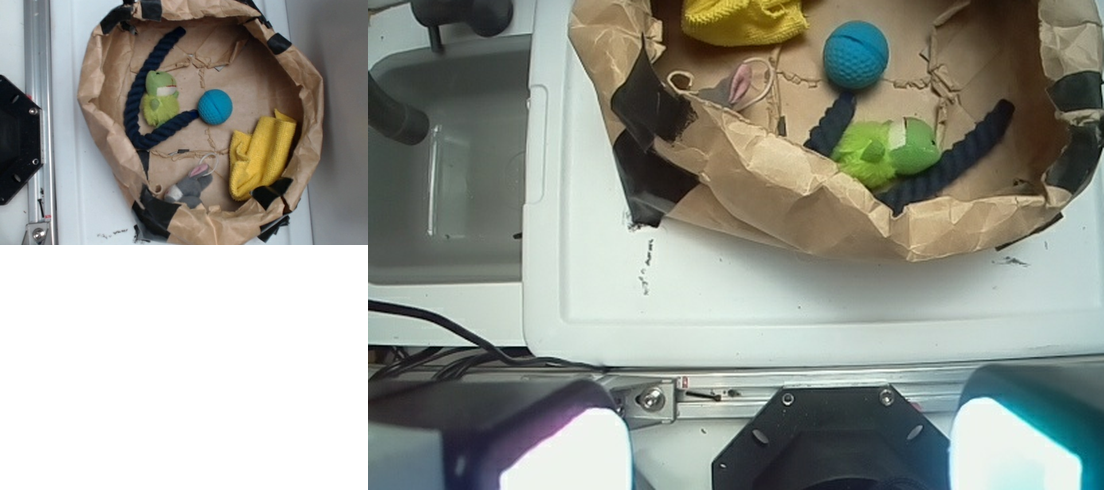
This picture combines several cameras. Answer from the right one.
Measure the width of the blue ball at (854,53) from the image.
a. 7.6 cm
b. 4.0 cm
b. 4.0 cm
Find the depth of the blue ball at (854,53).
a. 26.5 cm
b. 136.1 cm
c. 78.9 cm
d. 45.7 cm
a. 26.5 cm
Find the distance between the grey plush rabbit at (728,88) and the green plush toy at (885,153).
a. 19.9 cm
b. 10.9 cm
b. 10.9 cm
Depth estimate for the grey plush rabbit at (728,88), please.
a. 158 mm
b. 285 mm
b. 285 mm
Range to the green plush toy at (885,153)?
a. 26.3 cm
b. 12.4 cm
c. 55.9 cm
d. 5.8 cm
a. 26.3 cm
